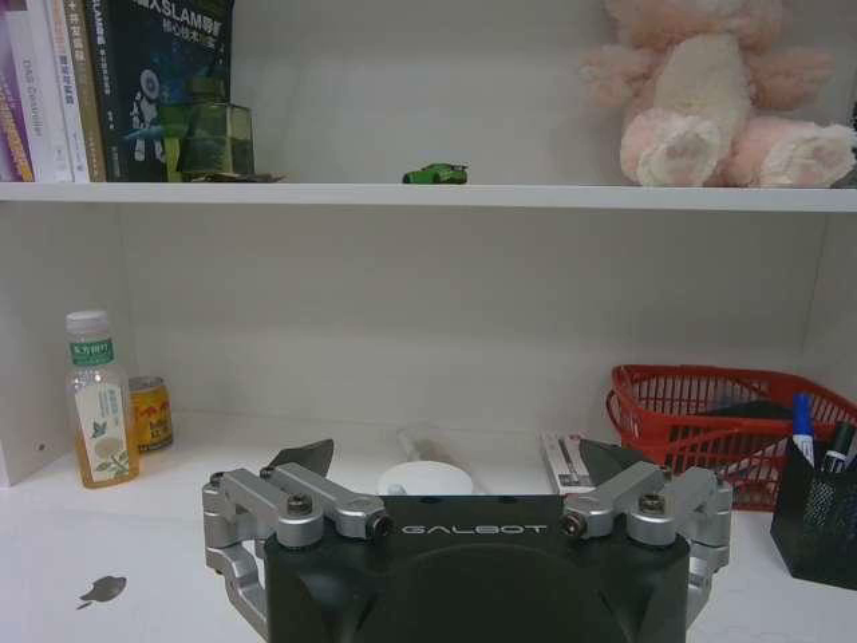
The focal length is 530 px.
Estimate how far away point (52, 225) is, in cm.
65.5
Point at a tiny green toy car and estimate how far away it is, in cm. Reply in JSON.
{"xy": [438, 173], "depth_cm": 56.3}
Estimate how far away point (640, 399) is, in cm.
71.6
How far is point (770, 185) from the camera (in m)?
0.48
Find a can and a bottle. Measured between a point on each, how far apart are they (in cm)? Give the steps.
Can: pixel (153, 418), depth ≈ 68.3 cm
Bottle: pixel (97, 382), depth ≈ 58.9 cm
Offset across the image ≈ 5.8 cm
Depth offset = 68.3 − 58.9 = 9.4 cm
Total distance = √(offset across the image² + depth offset²) = √(5.8² + 9.4²) = 11.0 cm
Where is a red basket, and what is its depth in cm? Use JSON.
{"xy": [733, 448], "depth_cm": 55.4}
